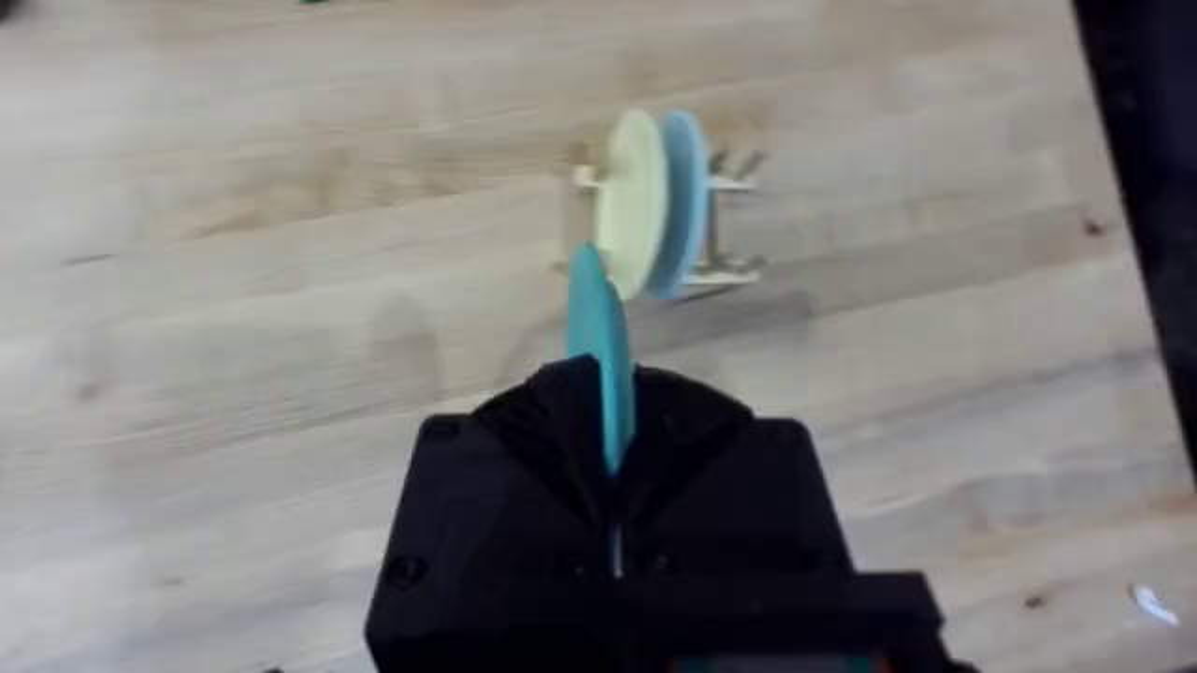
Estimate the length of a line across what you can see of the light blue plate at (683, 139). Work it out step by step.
Physical span ≈ 10.5 cm
Edges: (674, 295), (689, 113)
Span in the image = √((689 - 674)² + (295 - 113)²) = 183 px
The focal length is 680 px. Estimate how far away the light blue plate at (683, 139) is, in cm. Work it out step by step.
Depth = focal length × physical span / span in the image = 680 × 10.5 / 183 = 39.0 cm
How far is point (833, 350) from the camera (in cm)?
49.6
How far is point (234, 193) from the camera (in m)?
0.453
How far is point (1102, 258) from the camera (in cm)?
53.2
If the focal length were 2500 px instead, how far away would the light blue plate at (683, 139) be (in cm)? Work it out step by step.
Depth = focal length × physical span / span in the image = 2500 × 10.5 / 183 = 143.4 cm
